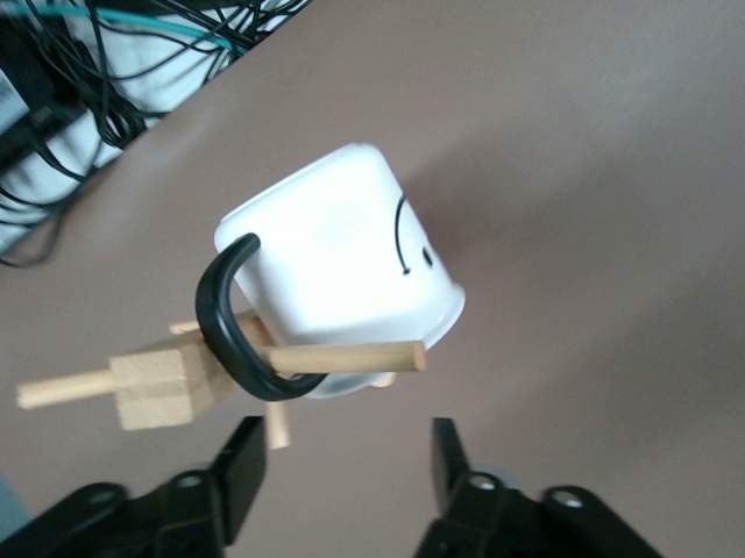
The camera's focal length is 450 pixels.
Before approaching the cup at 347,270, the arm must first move 0.2 centimeters to the left and 6.5 centimeters up.
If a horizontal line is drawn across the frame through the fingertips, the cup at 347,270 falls above it.
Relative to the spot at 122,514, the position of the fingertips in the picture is higher.
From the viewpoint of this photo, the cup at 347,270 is 19.7 centimeters away.
